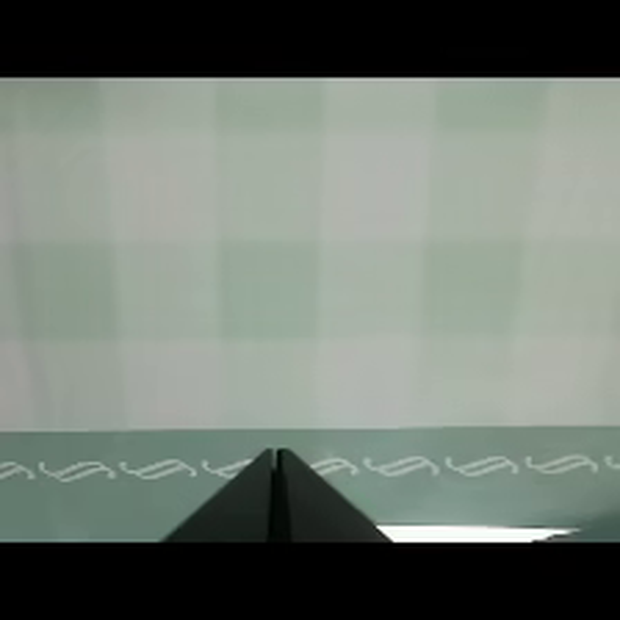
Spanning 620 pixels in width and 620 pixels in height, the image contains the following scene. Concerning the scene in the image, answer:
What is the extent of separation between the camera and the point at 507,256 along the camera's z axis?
0.843ft

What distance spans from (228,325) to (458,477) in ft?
0.423

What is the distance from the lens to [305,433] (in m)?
0.282

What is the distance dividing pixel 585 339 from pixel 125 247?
7.70 inches

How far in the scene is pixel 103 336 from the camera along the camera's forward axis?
0.862ft

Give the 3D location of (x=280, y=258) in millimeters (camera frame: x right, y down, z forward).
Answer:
(5, -34, 254)

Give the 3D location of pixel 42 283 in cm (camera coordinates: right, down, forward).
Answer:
(-9.1, -2.4, 25.4)

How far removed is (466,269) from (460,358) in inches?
1.53

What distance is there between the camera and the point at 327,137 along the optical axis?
0.238 meters

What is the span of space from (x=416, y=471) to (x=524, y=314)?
0.085 meters

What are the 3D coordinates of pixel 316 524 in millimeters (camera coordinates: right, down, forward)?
(10, 39, 139)

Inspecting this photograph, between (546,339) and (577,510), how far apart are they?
9.2 cm

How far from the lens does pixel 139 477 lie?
0.287 m

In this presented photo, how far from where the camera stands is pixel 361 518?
143 millimetres

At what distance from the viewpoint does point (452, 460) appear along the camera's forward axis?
11.41 inches

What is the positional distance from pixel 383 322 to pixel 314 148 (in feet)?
0.250

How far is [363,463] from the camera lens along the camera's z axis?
0.948 ft

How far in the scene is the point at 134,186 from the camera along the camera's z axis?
242 mm
